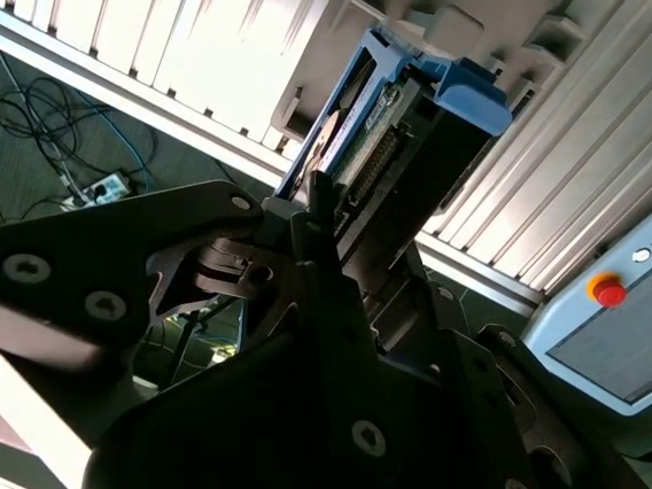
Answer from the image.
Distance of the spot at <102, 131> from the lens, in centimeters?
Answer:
around 131.7 centimeters
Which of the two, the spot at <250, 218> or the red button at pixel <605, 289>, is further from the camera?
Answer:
the red button at pixel <605, 289>
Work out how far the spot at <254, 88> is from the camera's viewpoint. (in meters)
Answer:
around 0.443 meters
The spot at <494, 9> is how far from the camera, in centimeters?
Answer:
around 40.1 centimeters
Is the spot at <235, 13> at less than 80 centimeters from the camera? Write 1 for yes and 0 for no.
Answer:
1
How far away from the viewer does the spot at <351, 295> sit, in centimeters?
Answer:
around 9.8 centimeters
